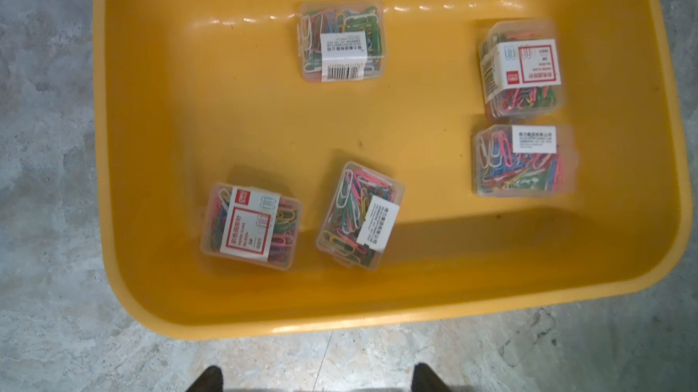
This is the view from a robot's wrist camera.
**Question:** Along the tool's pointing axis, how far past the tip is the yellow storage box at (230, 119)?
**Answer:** 179 millimeters

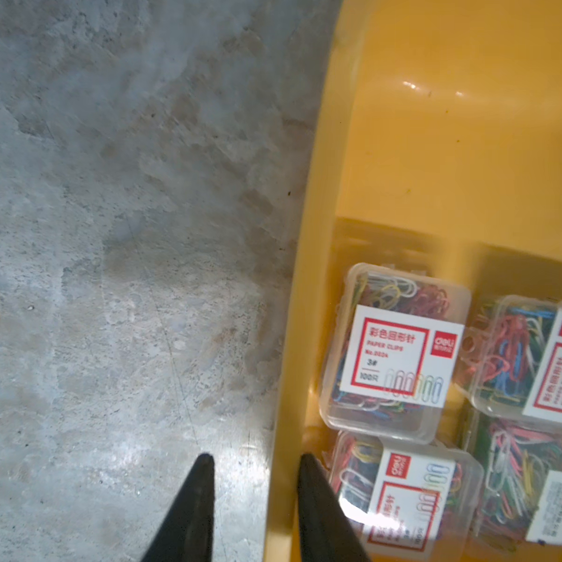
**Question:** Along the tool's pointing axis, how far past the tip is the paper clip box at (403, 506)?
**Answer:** 21 millimeters

